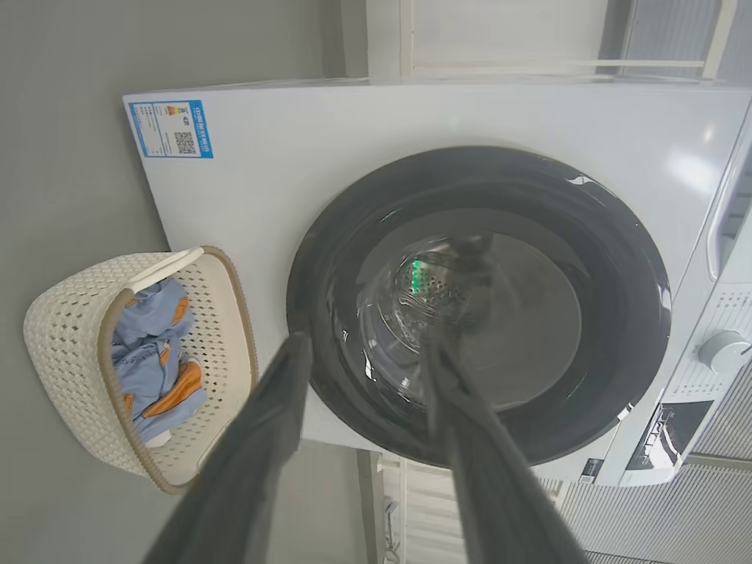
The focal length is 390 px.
Is the knob more than 4 cm in width? Yep
